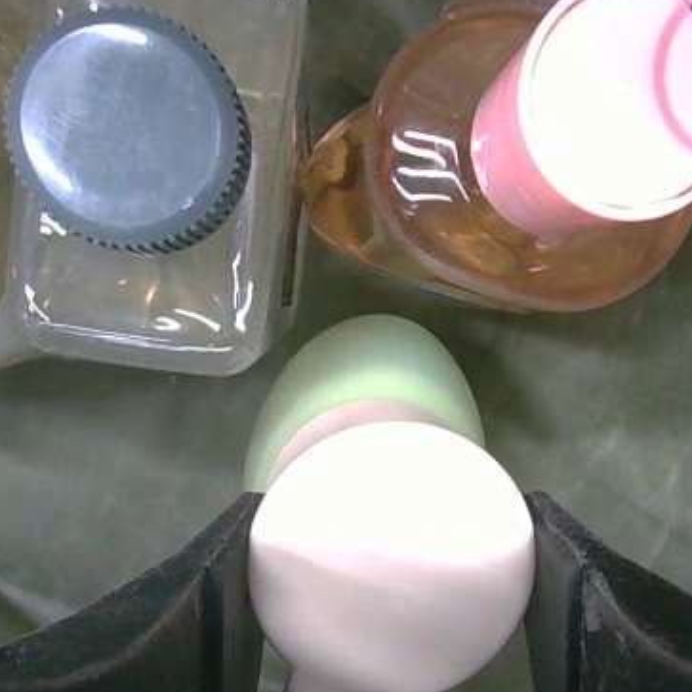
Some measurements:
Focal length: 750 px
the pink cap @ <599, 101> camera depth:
0.094 m.
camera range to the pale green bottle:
0.164 m.
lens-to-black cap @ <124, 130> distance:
0.111 m.
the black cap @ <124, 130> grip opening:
0.035 m.
